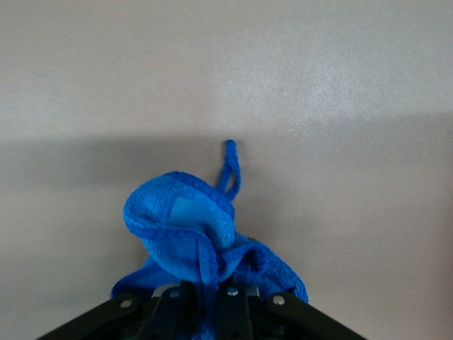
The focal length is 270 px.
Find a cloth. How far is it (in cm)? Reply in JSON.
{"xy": [181, 217], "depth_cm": 12.4}
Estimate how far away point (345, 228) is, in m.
0.17
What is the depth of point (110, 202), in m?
0.17
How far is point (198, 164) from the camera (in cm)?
16.2
